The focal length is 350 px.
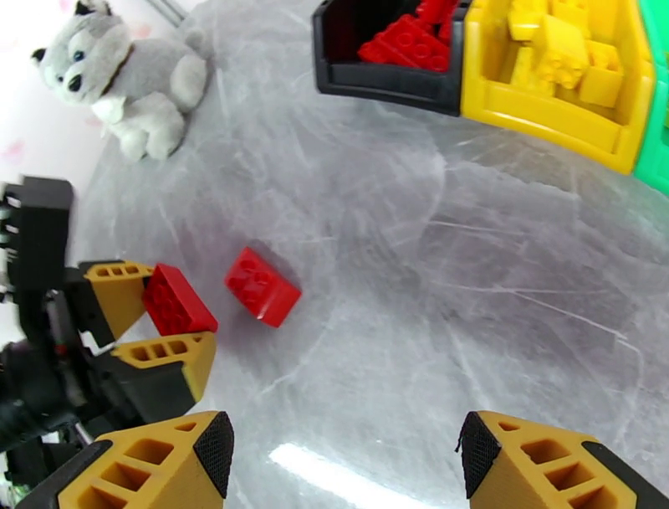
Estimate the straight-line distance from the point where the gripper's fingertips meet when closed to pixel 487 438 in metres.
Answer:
0.037

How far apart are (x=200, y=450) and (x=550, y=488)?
0.078 meters

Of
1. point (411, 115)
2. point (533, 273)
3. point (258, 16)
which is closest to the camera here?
point (533, 273)

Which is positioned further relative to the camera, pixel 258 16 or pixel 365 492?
pixel 258 16

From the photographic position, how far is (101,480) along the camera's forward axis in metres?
0.048

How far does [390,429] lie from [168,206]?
1.002 feet

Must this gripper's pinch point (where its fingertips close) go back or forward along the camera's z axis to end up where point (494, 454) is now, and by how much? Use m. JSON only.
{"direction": "back", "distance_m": 0.021}

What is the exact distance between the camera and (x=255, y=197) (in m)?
0.292

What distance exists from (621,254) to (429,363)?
0.145 metres

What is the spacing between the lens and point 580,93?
185mm

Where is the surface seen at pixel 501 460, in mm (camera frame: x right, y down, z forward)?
(37, 47, 65)

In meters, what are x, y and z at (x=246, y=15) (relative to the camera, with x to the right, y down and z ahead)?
(-0.143, -0.354, 0.409)

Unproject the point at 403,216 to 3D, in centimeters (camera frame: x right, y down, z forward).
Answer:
(4.0, -2.7, 23.5)

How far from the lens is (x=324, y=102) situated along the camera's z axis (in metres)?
0.291

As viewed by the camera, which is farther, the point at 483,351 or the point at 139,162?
the point at 139,162

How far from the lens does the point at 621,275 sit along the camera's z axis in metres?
0.166

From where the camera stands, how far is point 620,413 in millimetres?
143

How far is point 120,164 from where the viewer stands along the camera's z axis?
42.8 cm

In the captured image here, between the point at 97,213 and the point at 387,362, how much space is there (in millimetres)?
464

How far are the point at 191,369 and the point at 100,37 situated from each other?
12.97 inches

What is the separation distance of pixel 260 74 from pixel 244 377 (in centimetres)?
30.7

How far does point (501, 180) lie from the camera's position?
214mm

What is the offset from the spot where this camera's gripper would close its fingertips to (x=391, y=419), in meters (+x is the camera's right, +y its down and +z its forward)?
(0.028, 0.052, 0.113)

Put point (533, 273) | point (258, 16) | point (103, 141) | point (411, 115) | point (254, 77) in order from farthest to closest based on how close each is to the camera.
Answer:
point (103, 141), point (258, 16), point (254, 77), point (411, 115), point (533, 273)

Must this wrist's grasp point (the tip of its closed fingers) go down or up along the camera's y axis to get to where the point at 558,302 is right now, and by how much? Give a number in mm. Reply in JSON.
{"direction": "up", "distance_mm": 22}

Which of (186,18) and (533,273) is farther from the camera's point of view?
(186,18)

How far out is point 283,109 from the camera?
310 millimetres
